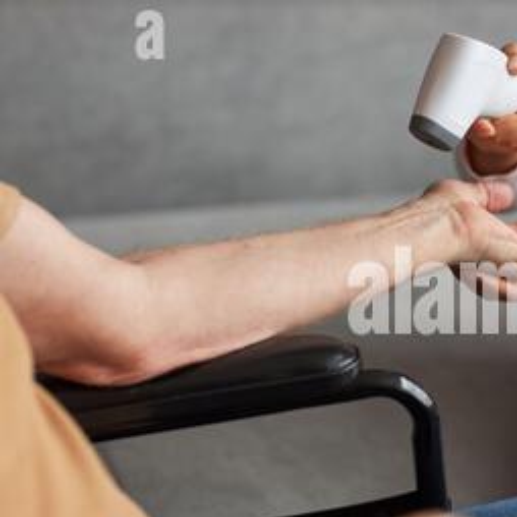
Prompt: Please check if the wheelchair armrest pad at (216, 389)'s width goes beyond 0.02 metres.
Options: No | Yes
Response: Yes

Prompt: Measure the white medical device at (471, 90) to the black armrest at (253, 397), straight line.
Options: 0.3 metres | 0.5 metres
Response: 0.3 metres

